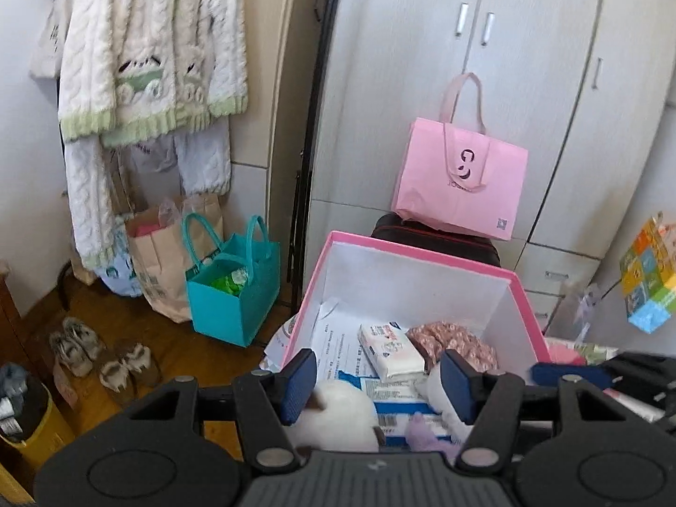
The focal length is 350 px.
- width across the tissue pack (centimeters): 5
- the pink tote vs the pink-rimmed white box nearer: pink-rimmed white box
